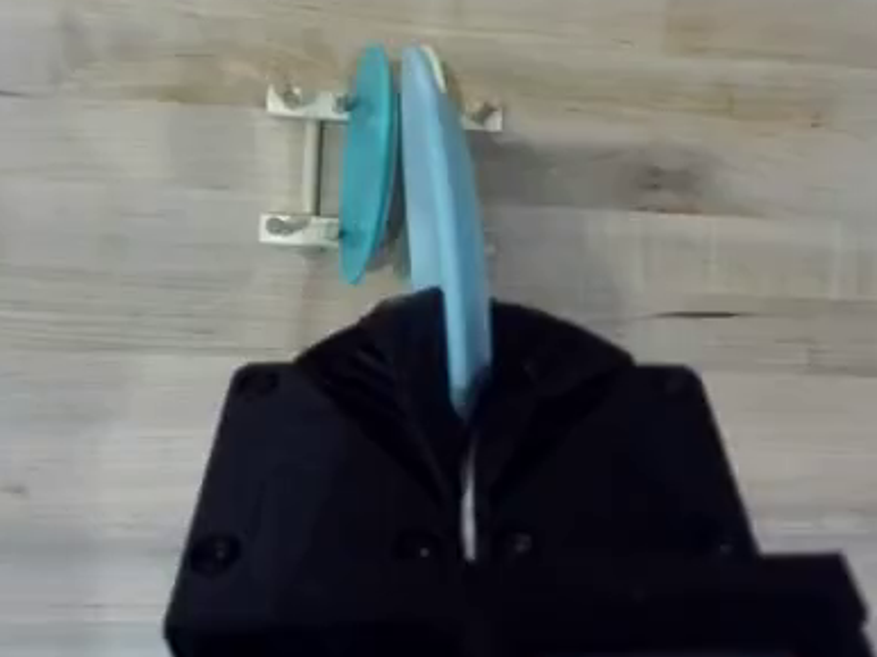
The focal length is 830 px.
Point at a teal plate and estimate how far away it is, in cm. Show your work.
Location: (373, 185)
Endpoints: (358, 281), (381, 46)
Size in the image = sqrt((381 - 358)**2 + (281 - 46)**2) = 236 px
Actual size ~ 10.5 cm
Distance = focal length * actual size / size in the image = 830 * 10.5 / 236 = 36.9 cm
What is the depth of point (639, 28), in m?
0.476
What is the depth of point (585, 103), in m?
0.473
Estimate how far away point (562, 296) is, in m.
0.474
